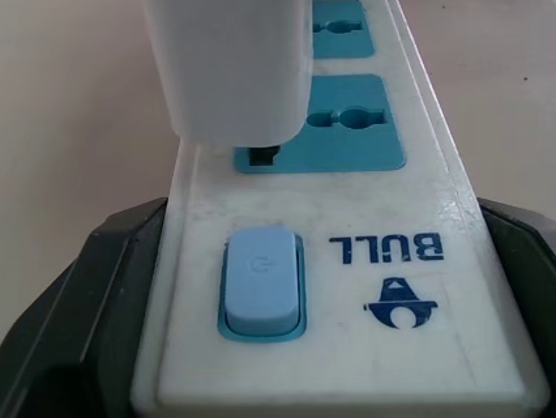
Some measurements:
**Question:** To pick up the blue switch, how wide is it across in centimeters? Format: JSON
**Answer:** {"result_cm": 1.1}

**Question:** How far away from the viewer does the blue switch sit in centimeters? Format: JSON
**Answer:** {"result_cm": 7.6}

